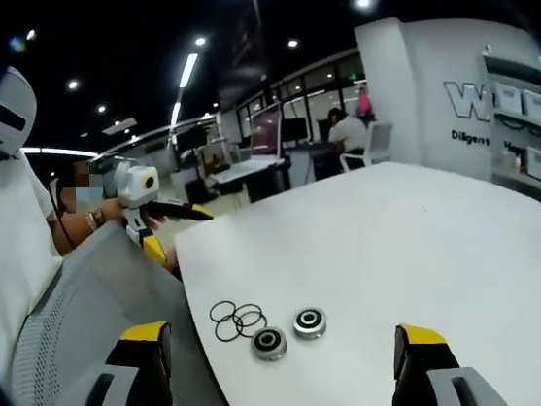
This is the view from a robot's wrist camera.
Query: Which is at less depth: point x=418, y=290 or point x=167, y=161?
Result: point x=418, y=290
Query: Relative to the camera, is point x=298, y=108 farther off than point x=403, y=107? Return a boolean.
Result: true
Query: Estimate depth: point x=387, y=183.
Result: 70.3 centimeters
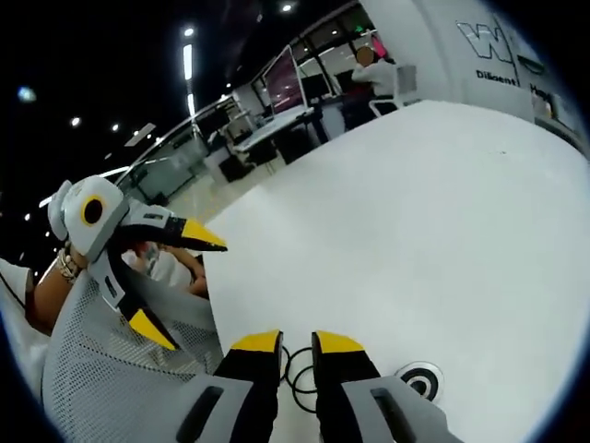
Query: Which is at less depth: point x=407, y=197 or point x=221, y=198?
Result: point x=407, y=197
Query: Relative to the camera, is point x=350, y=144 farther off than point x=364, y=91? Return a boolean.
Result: false
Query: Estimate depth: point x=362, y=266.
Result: 19.6 centimeters
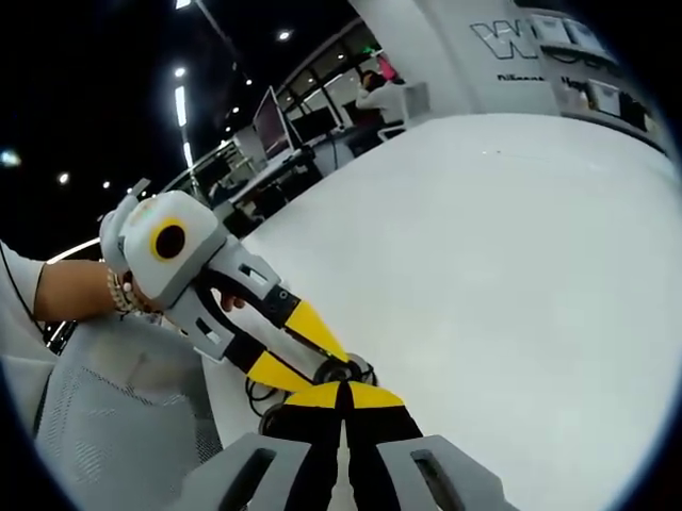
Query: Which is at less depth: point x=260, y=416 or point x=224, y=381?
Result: point x=260, y=416
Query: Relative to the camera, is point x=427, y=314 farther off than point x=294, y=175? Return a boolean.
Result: false
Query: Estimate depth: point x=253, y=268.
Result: 15.4 centimeters
